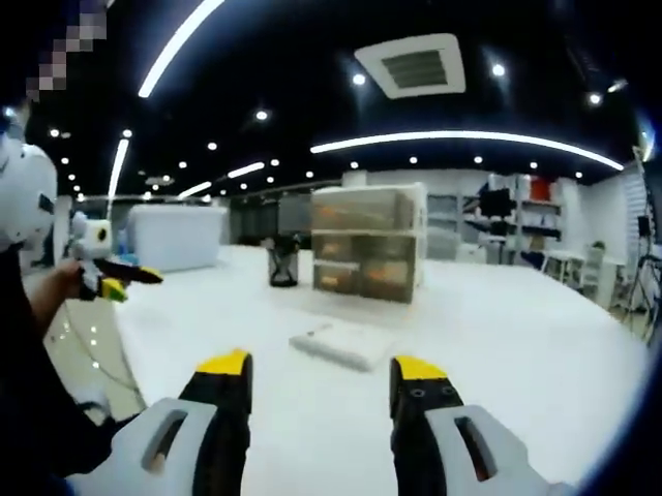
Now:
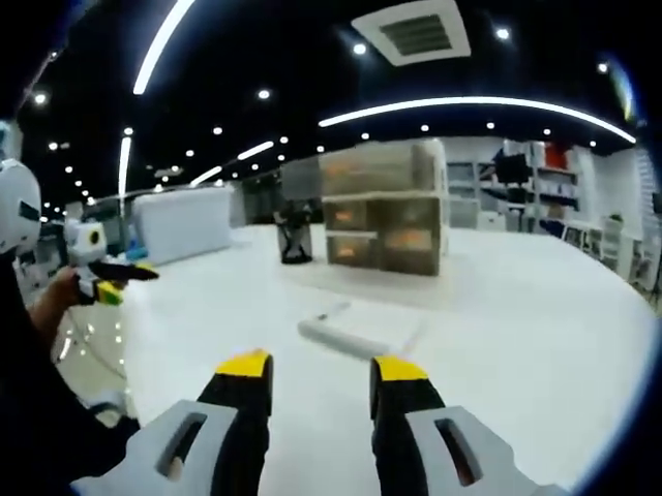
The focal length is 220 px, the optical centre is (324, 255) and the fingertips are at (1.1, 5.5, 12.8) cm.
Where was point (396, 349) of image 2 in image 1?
[372, 362]
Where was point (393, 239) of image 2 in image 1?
[373, 270]
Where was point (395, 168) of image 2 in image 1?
[378, 210]
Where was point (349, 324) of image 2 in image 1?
[332, 341]
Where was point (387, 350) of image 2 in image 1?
[365, 363]
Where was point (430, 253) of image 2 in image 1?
[405, 284]
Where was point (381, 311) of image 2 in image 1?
[359, 331]
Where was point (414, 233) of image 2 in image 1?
[391, 265]
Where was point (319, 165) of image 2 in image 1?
[310, 200]
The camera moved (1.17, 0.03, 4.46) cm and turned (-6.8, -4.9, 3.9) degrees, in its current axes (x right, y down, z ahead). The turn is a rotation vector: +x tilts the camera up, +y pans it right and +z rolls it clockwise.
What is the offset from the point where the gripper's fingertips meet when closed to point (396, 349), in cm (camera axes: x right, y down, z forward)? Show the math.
In image 1: (372, 362)
Lens distortion: too large to triangulate
Depth by eye ≈ 16.9 cm
Right of the camera ≈ 6.1 cm
Down from the camera ≈ 8.1 cm
From the fingertips = (right, down, depth) - fingertips = (6.1, 8.1, 16.9) - (1.1, 5.5, 12.8) = (5.0, 2.6, 4.1) cm
Would the fingertips close on that exact spot? no
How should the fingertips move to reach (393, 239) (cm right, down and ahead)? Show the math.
In image 1: (373, 270)
Lens distortion: small
With the camera's turn undone = (373, 270) rotated by (6.8, 4.9, -3.9) degrees = (393, 240)
Parallax in y = 240 - 239 = 1 px, too small to triangulate
Depth by eye ≈ 36.1 cm
Right of the camera ≈ 11.7 cm
Down from the camera ≈ -2.7 cm
From the fingertips = (right, down, depth) - fingertips = (11.7, -2.7, 36.1) - (1.1, 5.5, 12.8) = (10.6, -8.2, 23.3) cm
Would the fingertips close on that exact spot? no
